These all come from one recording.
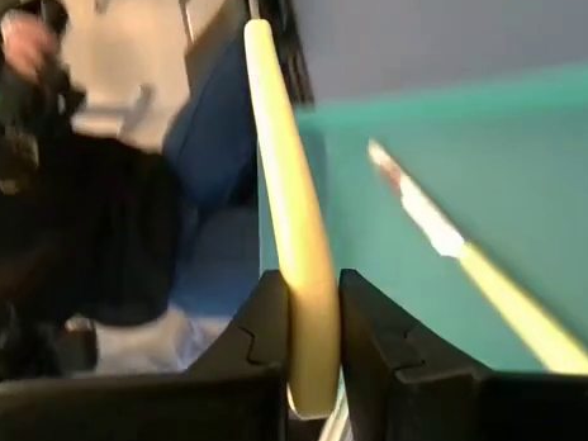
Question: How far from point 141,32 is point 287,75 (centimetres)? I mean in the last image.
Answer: 245.8 centimeters

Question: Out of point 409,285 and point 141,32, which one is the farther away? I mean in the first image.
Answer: point 141,32

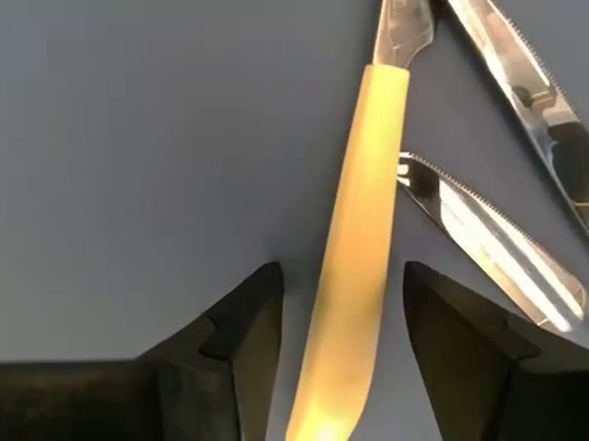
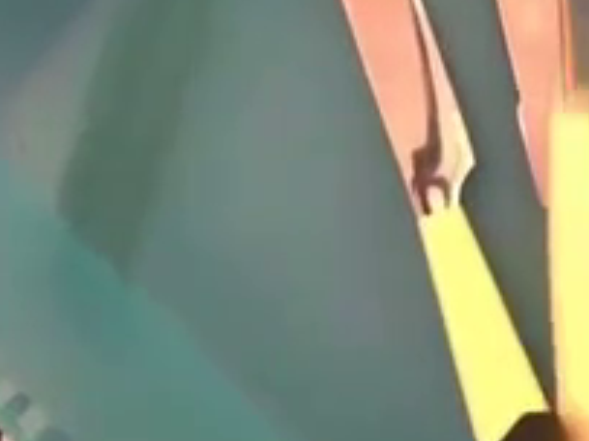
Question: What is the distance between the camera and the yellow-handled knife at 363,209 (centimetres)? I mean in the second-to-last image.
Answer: 9.3 centimeters

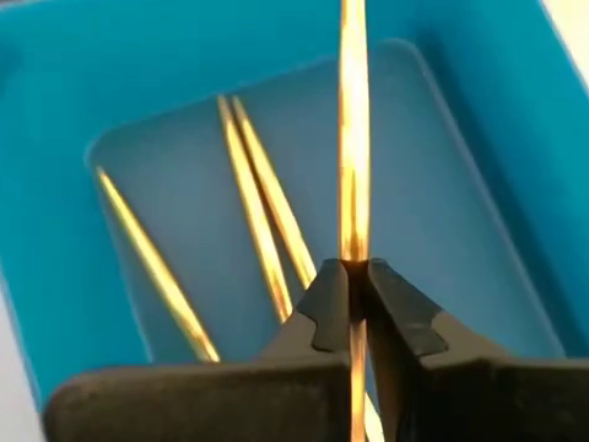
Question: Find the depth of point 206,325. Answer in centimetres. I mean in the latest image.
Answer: 16.3 centimeters

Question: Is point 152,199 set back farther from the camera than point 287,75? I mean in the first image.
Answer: yes

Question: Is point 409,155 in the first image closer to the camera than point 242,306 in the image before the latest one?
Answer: no

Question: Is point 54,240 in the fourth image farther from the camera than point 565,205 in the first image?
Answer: no

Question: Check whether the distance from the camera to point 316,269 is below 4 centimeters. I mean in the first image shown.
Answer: no

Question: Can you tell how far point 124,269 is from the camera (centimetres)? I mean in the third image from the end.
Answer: 9.9 centimeters

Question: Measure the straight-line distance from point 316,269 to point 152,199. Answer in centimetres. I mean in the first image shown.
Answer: 70.1 centimeters

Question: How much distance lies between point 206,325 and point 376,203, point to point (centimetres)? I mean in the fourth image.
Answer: 8.9 centimeters

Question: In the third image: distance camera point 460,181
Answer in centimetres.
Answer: 19.6 centimeters

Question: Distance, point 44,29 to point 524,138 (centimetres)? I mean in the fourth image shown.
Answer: 17.4 centimeters

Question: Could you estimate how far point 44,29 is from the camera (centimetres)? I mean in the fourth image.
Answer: 12.4 centimeters

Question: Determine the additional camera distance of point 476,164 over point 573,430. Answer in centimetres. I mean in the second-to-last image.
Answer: 10.1 centimeters

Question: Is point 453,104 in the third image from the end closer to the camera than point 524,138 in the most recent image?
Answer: yes

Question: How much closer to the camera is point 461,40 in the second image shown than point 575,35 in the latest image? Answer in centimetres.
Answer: 10.4 centimeters

